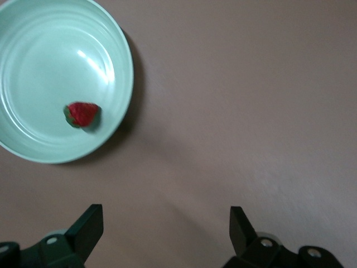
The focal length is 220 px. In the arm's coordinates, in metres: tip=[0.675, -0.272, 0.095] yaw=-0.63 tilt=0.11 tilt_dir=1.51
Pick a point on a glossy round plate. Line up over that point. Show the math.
Glossy round plate: pixel (33, 146)
Spot straight below the gripper: (176, 187)
Error right in the picture ≈ -0.173 m
Error up in the picture ≈ 0.054 m
Picture right, in the arm's axes = (cos(yaw), sin(yaw)) = (cos(-0.63), sin(-0.63)) = (0.808, -0.589)
Picture up, in the arm's axes = (-sin(yaw), cos(yaw)) = (0.589, 0.808)
Move = error right * picture right + error up * picture up = -0.173 * (0.808, -0.589) + 0.054 * (0.589, 0.808) = (-0.108, 0.146) m
Target = tip + move = (0.675, -0.272) + (-0.108, 0.146) = (0.567, -0.126) m
Length of the move = sqrt((-0.108)^2 + 0.146^2) = 0.182 m
Lined up before the move (within 0.02 m)? 0.182 >= 0.02, so no
